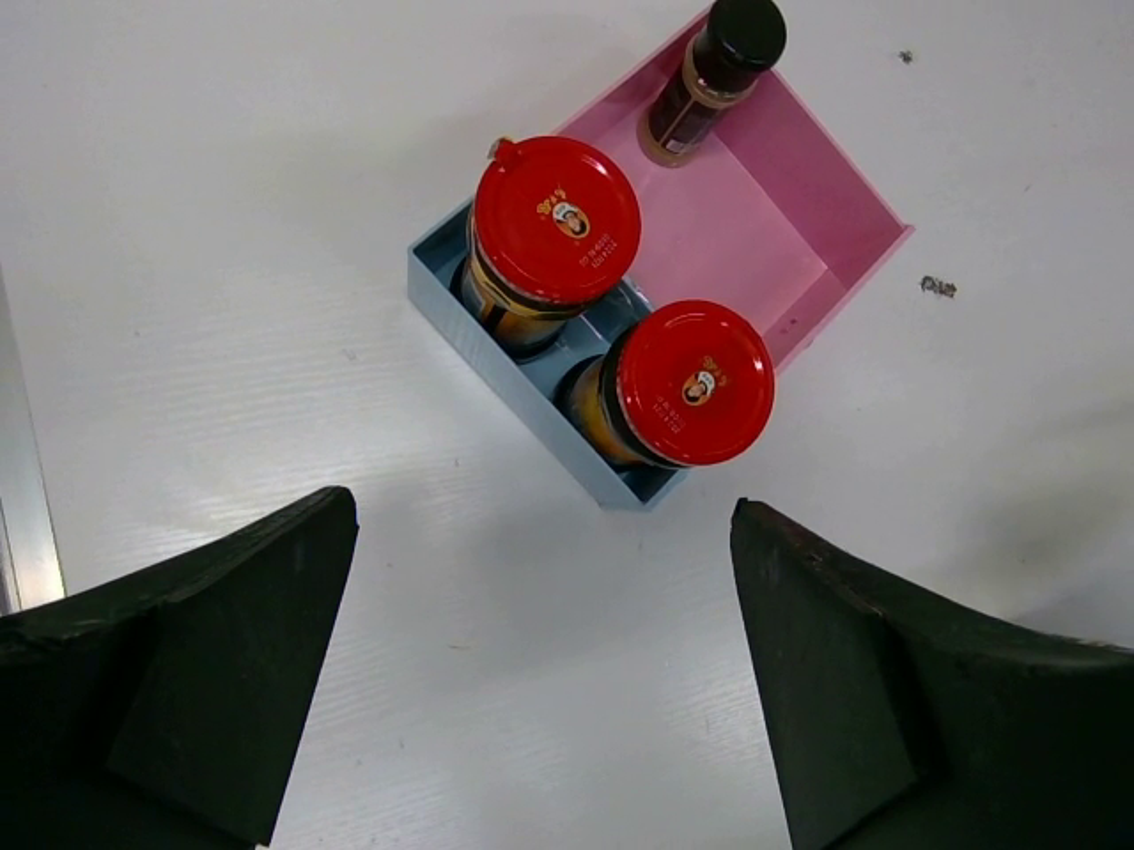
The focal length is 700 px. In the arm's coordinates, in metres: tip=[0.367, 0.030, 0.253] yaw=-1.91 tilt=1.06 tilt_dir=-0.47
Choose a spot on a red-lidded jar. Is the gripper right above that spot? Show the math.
Red-lidded jar: pixel (557, 220)
Where the gripper would land: (456, 528)
Gap right in the image ~ 0.024 m
Gap up in the image ~ 0.113 m
Image right, in the arm's axes = (cos(yaw), sin(yaw)) = (cos(-1.91), sin(-1.91)) = (-0.333, -0.943)
Image up, in the arm's axes = (-sin(yaw), cos(yaw)) = (0.943, -0.333)
Move = gap right * image right + gap up * image up = 0.024 * (-0.333, -0.943) + 0.113 * (0.943, -0.333) = (0.099, -0.060) m
New position = tip + move = (0.367, 0.030) + (0.099, -0.060) = (0.466, -0.030) m
Distance to move = sqrt(0.099**2 + (-0.060)**2) = 0.116 m
Lined up (within 0.02 m)? 0.116 >= 0.02, so no
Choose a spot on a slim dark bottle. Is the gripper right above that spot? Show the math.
Slim dark bottle: pixel (741, 39)
Where the gripper would land: (456, 528)
Gap right in the image ~ 0.118 m
Gap up in the image ~ 0.228 m
Image right, in the arm's axes = (cos(yaw), sin(yaw)) = (cos(-1.91), sin(-1.91)) = (-0.333, -0.943)
Image up, in the arm's axes = (-sin(yaw), cos(yaw)) = (0.943, -0.333)
Move = gap right * image right + gap up * image up = 0.118 * (-0.333, -0.943) + 0.228 * (0.943, -0.333) = (0.176, -0.187) m
New position = tip + move = (0.367, 0.030) + (0.176, -0.187) = (0.543, -0.157) m
Distance to move = sqrt(0.176**2 + (-0.187)**2) = 0.257 m
Lined up (within 0.02 m)? 0.257 >= 0.02, so no
